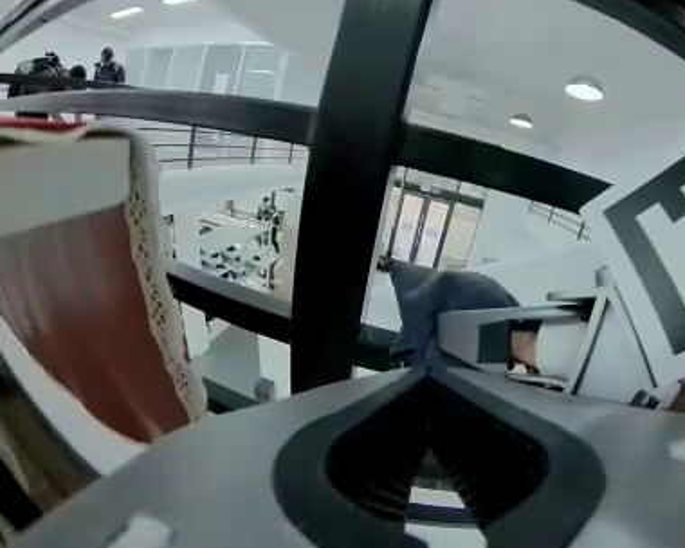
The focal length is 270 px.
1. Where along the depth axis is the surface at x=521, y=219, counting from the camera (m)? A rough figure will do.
6.5 m
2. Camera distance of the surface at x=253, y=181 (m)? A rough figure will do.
4.1 m
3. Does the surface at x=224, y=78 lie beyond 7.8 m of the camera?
No
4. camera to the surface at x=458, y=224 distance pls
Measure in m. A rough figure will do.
7.4 m
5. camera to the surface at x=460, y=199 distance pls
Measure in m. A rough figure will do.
7.1 m
